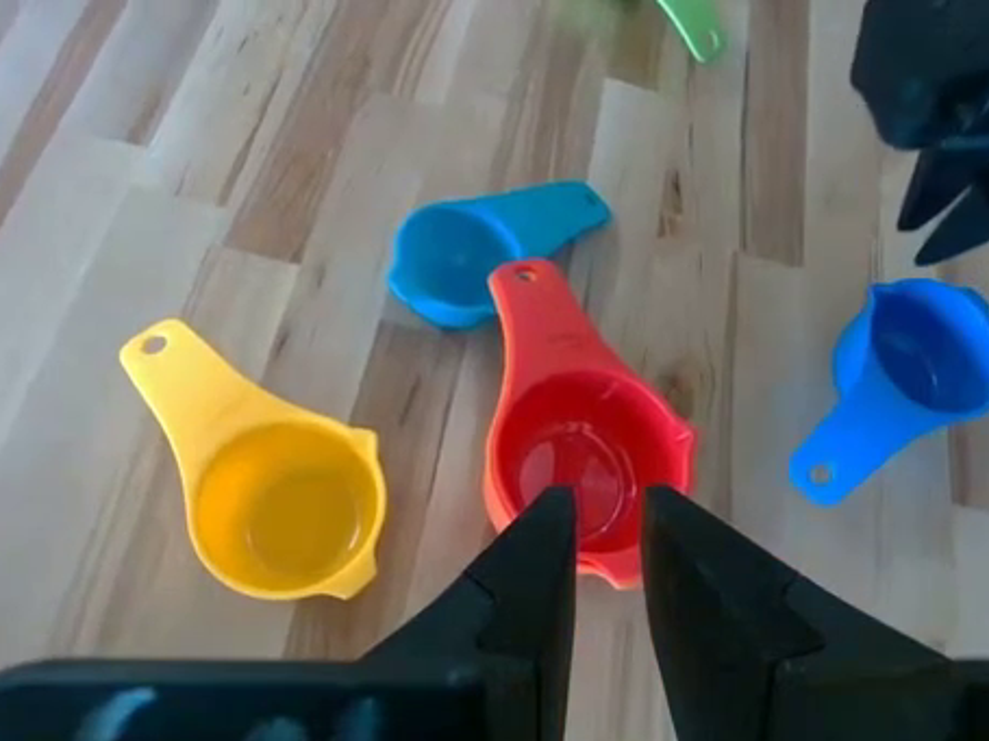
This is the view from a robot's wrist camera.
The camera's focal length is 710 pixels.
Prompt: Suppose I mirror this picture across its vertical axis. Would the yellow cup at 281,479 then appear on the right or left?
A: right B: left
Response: A

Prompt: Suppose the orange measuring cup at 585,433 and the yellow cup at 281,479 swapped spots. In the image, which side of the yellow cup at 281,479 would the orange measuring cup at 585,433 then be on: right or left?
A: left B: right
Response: A

